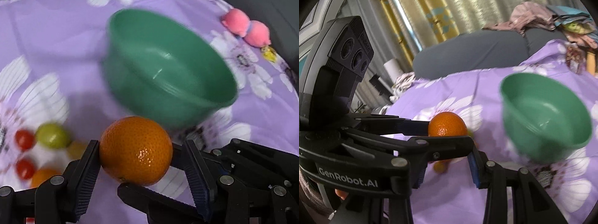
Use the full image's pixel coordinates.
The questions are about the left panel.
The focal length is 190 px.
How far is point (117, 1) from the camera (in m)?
0.417
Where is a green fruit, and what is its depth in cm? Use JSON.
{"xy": [52, 135], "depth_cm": 20.2}
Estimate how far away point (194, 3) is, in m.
0.598
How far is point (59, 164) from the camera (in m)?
0.210
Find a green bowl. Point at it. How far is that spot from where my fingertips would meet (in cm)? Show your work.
Where the fingertips would meet: pixel (143, 144), depth ~ 13.1 cm
Green bowl: pixel (169, 69), depth ~ 34.8 cm
Forward = object depth - fingertip depth = 34.8 - 13.1 = 21.7 cm
Right of the fingertips ~ 4.8 cm
Down from the fingertips ~ -8.3 cm
Total distance = sqrt(forward**2 + right**2 + down**2) = sqrt(21.7**2 + 4.8**2 + (-8.3)**2) = 23.7 cm
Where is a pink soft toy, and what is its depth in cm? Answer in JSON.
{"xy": [247, 28], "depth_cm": 52.5}
